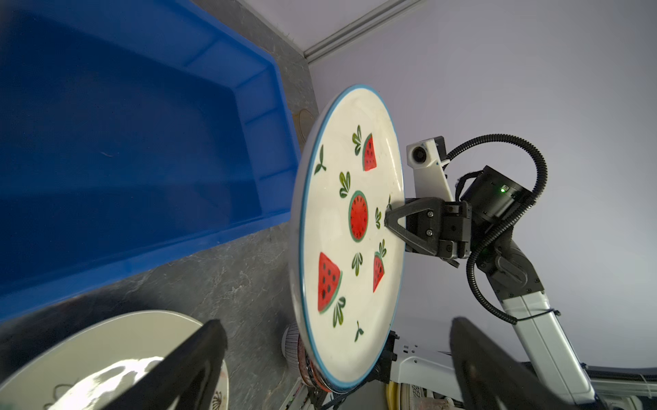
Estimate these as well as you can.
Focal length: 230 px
* **nearest pick (point column 588, row 122, point column 180, row 112):** Point column 180, row 112.
* **nearest pick (point column 252, row 263, point column 317, row 268):** Point column 317, row 268.
* **nearest pick (point column 397, row 260, point column 372, row 352):** Point column 372, row 352.
* **point column 336, row 336 distance from viewpoint:** 6.2 inches.
* **distance from point column 180, row 112 to point column 252, row 263:** 9.1 inches.
